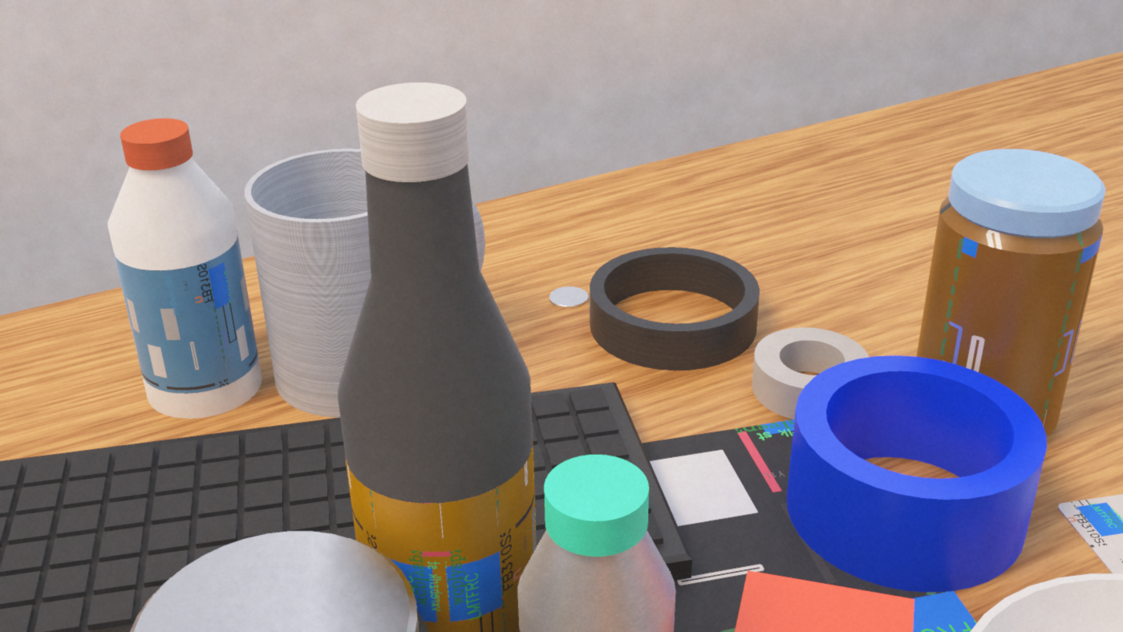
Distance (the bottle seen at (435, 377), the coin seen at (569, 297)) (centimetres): 34.9
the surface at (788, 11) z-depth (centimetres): 100.8
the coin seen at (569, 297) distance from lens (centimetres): 70.1
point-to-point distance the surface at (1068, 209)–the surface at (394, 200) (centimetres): 31.0
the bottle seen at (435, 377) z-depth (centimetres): 35.5
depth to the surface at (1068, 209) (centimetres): 51.1
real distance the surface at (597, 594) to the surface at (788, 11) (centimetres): 75.5
